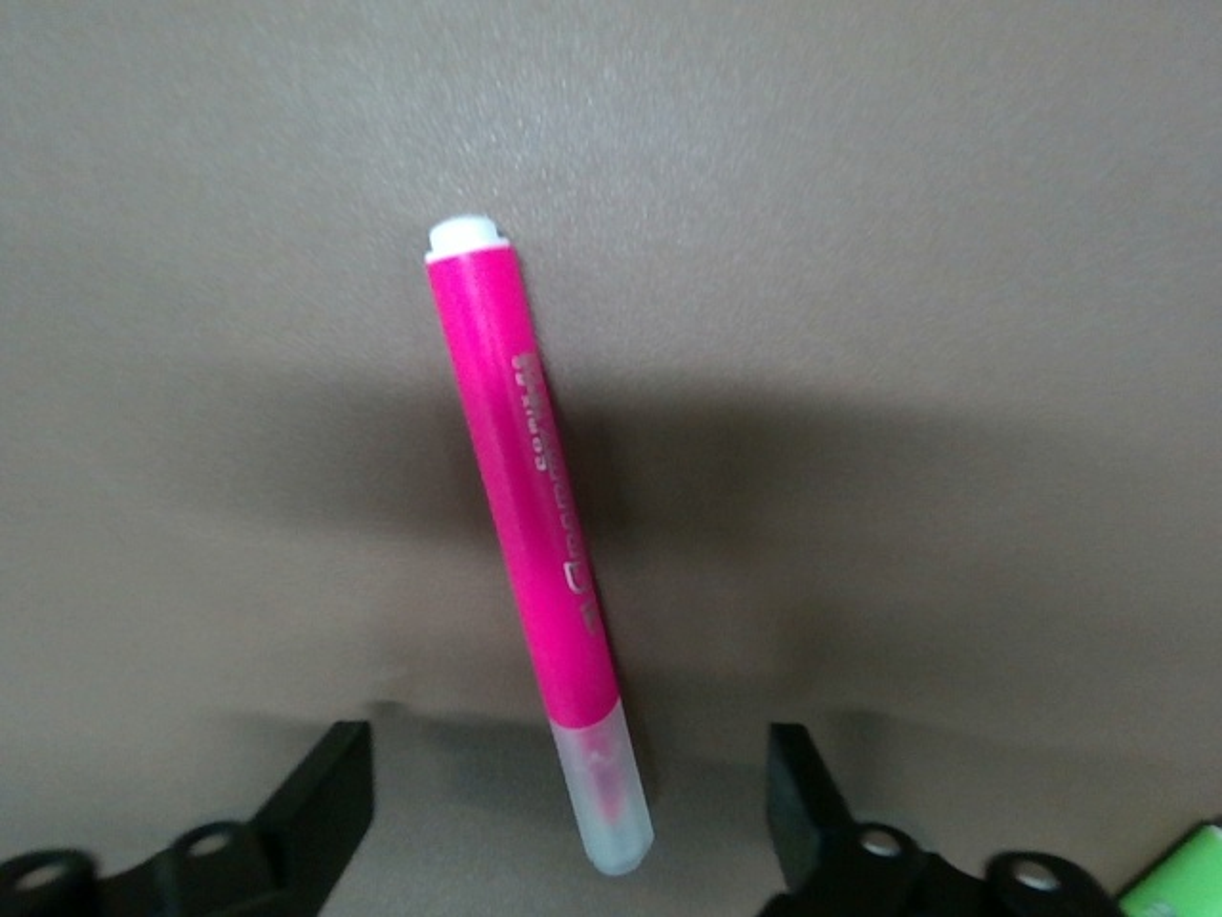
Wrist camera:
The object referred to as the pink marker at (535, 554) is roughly 5.5 inches long.
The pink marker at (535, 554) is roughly 0.6 inches across.
